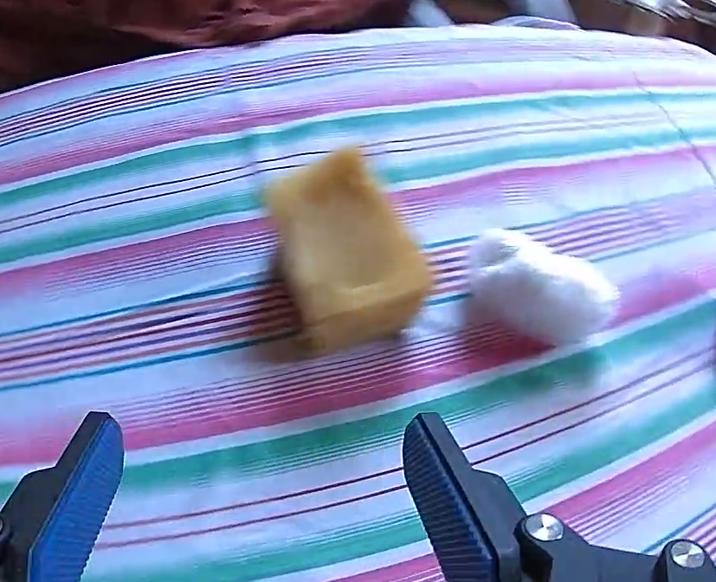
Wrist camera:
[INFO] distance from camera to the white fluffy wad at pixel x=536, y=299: 23 cm.
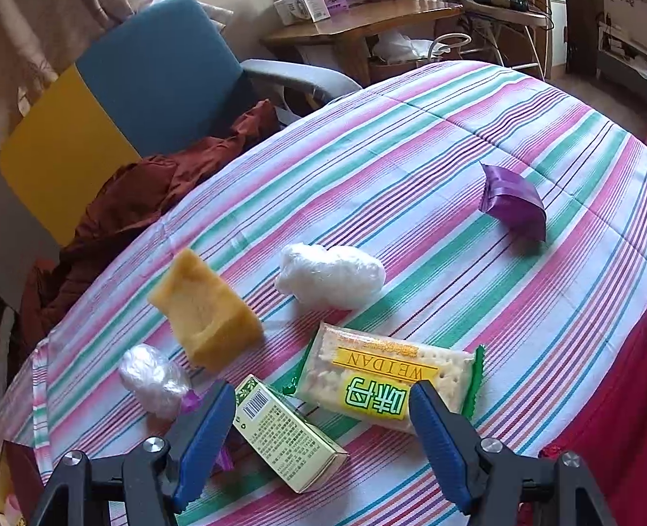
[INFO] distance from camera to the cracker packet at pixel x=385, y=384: 15 cm.
